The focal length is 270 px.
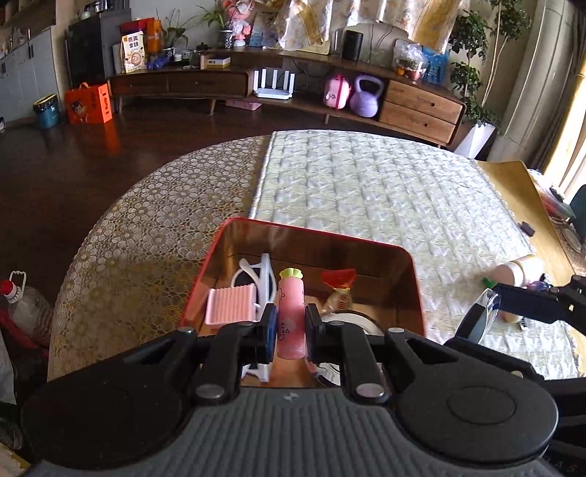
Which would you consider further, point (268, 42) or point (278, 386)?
point (268, 42)

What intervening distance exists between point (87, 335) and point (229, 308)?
0.518ft

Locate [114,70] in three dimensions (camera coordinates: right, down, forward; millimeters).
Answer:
(-1342, -1326, 1460)

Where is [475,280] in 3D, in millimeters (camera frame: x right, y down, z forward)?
(252, 49, 310)

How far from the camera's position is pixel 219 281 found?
26.2cm

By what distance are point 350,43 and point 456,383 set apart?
1886 mm

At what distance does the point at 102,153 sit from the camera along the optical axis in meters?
1.318

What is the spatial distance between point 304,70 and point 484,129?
127.6 cm

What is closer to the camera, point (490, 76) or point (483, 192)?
point (483, 192)

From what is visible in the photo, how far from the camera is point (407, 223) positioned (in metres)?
0.371

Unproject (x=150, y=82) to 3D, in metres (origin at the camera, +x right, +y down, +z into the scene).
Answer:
(-0.965, -1.122, 1.480)

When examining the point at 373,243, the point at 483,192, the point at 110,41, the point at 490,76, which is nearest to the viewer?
the point at 373,243

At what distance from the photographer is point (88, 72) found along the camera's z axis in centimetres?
139.7

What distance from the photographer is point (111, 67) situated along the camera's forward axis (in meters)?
1.420

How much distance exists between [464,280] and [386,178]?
22.2 cm

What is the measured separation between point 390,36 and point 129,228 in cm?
190.9

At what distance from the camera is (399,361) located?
0.241 feet

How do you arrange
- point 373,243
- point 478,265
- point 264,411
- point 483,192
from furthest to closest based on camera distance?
point 483,192
point 478,265
point 373,243
point 264,411

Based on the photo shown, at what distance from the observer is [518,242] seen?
0.384 meters

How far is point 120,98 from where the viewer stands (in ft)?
5.251

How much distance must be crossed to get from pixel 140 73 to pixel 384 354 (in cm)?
210.3

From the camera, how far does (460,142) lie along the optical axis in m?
1.446

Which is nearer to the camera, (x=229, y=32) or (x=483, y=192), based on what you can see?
(x=483, y=192)
